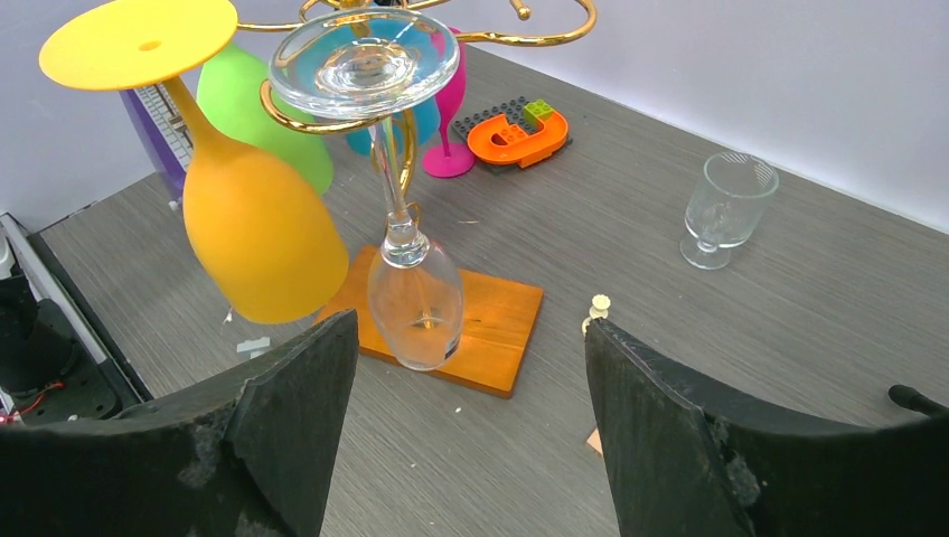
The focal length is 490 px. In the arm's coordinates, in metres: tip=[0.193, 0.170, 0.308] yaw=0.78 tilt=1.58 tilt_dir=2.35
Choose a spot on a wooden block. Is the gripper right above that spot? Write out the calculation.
Wooden block: at (503, 301)
Spot straight below the gripper: below the image
Gap right in the image ≈ 0.010 m
Gap up in the image ≈ 0.212 m
Image right, in the arm's axes = (cos(yaw), sin(yaw)) = (cos(0.78), sin(0.78)) = (0.711, 0.703)
Image up, in the arm's axes = (-sin(yaw), cos(yaw)) = (-0.703, 0.711)
Move = gap right · image right + gap up · image up = 0.010 · (0.711, 0.703) + 0.212 · (-0.703, 0.711) = (-0.142, 0.158) m
Goal = tip + move = (0.193, 0.170) + (-0.142, 0.158) = (0.051, 0.328) m
Distance to move = √((-0.142)² + 0.158²) = 0.212 m
Lined up (within 0.02 m)? 0.212 ≥ 0.02, so no
